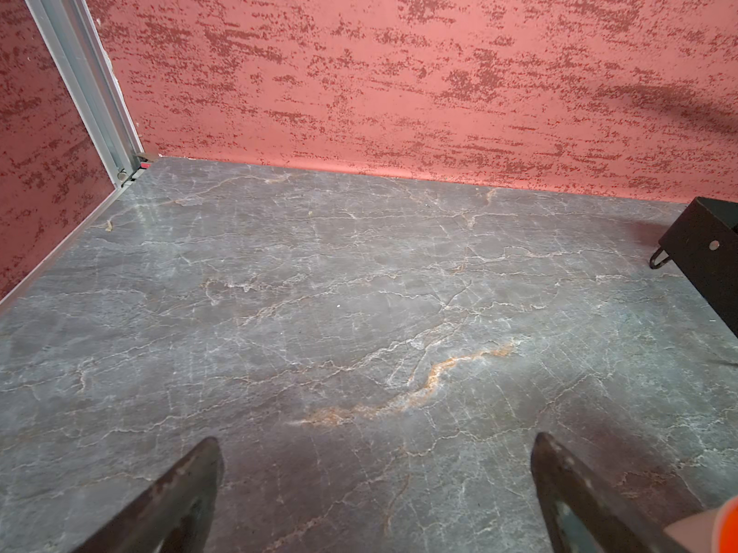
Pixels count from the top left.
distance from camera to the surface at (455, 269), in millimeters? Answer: It's about 302 mm away.
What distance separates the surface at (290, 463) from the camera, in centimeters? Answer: The camera is 17.7 cm from the surface at (290, 463).
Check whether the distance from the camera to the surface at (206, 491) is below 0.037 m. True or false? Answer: false
